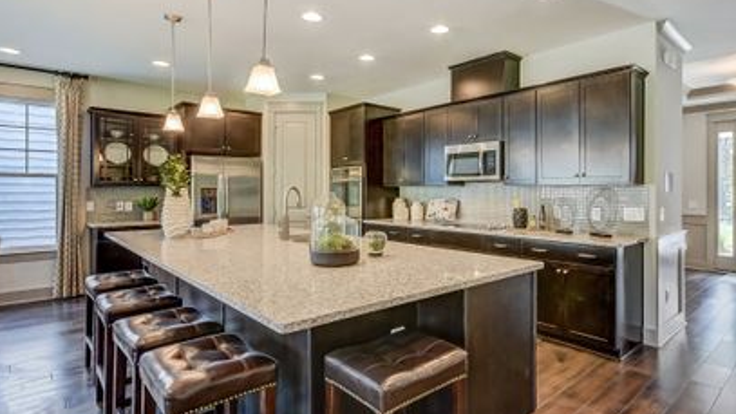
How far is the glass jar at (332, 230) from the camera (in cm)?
211.1
